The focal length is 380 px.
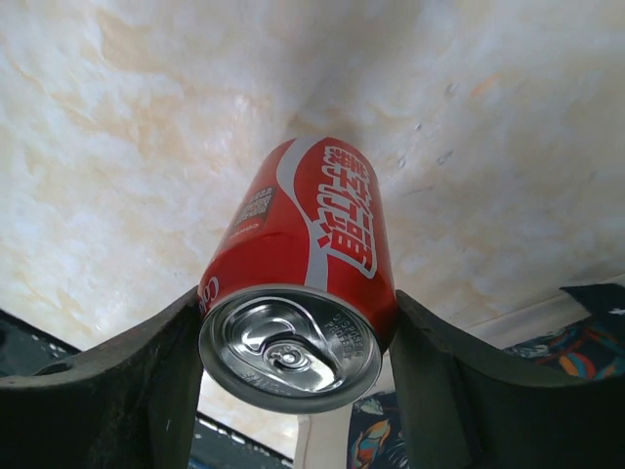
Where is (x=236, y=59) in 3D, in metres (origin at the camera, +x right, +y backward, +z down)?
(-0.040, -0.204, -0.096)

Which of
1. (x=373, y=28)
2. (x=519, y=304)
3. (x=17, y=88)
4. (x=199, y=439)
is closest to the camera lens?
(x=373, y=28)

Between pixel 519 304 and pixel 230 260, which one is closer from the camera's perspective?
pixel 230 260

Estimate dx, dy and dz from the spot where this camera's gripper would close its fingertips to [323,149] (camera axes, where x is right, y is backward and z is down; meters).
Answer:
(0.009, -0.017, -0.058)

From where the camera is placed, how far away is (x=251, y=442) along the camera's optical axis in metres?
0.38

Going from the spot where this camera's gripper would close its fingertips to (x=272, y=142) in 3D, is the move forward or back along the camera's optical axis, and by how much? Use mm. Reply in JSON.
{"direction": "forward", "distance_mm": 77}

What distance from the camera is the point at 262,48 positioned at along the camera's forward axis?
0.660 ft

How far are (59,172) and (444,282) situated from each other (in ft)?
0.88

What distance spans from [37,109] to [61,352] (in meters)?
0.21

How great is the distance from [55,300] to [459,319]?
313 millimetres

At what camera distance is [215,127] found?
223mm

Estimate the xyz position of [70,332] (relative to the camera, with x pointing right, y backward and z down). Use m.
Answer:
(-0.200, -0.313, 0.078)

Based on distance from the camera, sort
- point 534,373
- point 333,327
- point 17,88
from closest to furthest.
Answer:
point 534,373, point 333,327, point 17,88

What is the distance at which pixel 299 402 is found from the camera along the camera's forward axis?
127 millimetres

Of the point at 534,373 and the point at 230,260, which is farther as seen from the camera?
the point at 230,260

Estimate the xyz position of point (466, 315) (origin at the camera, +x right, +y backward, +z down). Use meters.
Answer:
(0.116, -0.287, 0.058)

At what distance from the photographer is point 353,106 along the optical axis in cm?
21.5

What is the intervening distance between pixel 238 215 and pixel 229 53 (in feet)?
0.37

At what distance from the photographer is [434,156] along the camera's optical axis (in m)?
0.23

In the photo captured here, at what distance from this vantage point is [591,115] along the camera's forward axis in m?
0.21

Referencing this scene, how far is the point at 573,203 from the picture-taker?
23.9cm

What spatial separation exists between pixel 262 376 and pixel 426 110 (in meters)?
0.17

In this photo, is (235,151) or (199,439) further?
(199,439)

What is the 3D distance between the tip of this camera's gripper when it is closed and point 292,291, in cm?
4.6

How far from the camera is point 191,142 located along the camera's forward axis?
8.98 inches

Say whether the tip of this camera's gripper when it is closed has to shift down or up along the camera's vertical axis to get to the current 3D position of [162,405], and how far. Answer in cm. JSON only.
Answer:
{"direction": "down", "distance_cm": 1.8}

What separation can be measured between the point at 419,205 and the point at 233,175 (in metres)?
0.12
